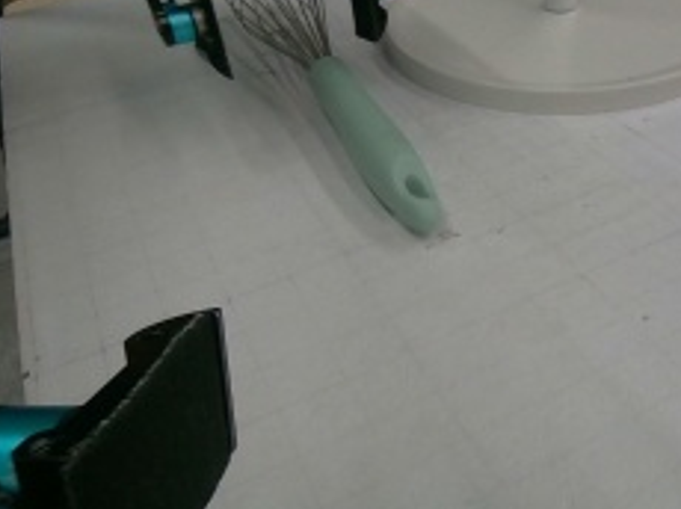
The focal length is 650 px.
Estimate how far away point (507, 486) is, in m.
0.180
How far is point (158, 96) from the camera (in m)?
0.363
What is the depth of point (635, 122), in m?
0.306
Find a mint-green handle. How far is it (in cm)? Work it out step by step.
Location: (389, 164)
Endpoints: (352, 162), (399, 131)
Span in pixels = sqrt((399 - 352)^2 + (162 - 131)^2) = 56 px
Actual span ≈ 2.4 cm
Distance = focal length * actual span / span in pixels = 650 * 2.4 / 56 = 27.9 cm
